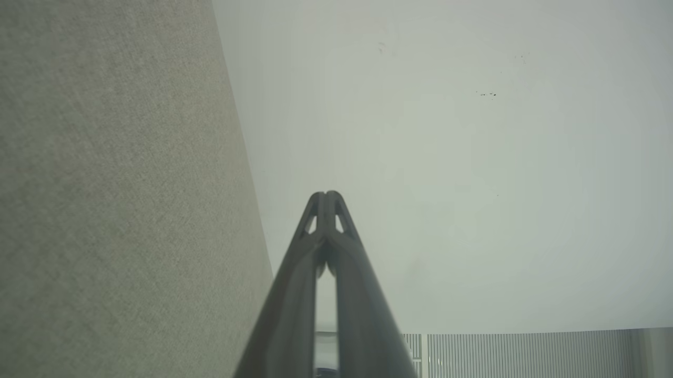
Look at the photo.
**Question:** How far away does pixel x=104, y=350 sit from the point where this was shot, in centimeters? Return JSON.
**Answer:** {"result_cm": 15.1}

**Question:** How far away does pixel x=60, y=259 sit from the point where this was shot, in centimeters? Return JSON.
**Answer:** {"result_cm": 12.5}

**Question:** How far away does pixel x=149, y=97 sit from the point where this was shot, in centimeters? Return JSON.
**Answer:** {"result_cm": 18.4}

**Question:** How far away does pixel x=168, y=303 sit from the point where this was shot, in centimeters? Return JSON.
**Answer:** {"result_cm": 20.7}

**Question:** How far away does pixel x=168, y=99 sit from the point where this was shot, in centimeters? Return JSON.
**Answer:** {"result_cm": 20.4}

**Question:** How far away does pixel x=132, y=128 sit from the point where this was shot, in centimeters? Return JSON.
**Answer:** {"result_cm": 17.0}

